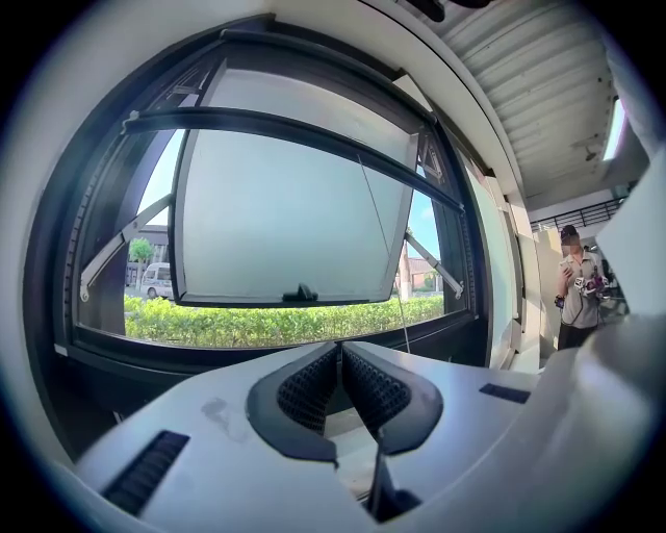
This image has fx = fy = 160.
Measured in 3D, the distance from the spot at (373,214) to the spot at (247,258) is 47 centimeters.
The distance from the camera to the spot at (373,214) is 58 centimeters.
From the spot at (378,260) to the spot at (464,179) it is 44 centimeters.
The depth of the spot at (223,322) minus the depth of the spot at (378,260) comes out to 23 centimeters.
The estimated depth of the spot at (288,251) from the camera is 49 centimeters.
The camera depth at the spot at (464,179) is 41 centimeters.
The vector from the spot at (399,340) to the spot at (288,251) has a length of 40 centimeters.
